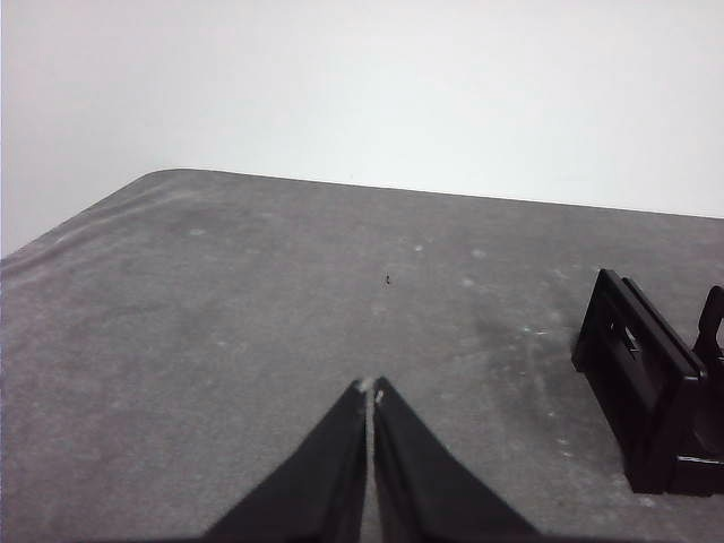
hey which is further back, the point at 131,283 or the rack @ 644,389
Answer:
point at 131,283
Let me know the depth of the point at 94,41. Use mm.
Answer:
678
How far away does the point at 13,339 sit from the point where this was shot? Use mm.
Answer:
371
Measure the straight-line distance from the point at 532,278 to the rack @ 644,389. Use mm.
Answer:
225
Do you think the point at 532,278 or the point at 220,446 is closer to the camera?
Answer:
point at 220,446
